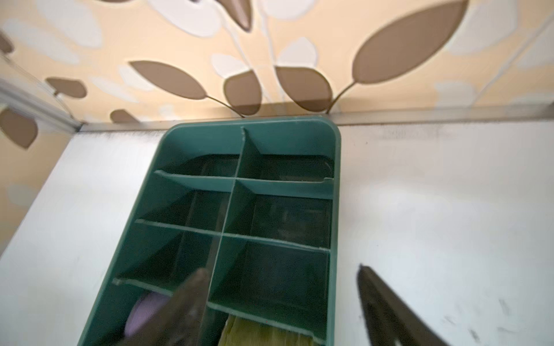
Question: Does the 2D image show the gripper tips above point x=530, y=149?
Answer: No.

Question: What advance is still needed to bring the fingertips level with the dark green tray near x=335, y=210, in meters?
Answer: Around 0.081 m.

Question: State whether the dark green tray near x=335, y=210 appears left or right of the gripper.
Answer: Right.

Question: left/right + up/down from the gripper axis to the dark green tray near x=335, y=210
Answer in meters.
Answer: Right: 0.049 m and down: 0.025 m.

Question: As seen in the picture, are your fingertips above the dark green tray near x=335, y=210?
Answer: No.

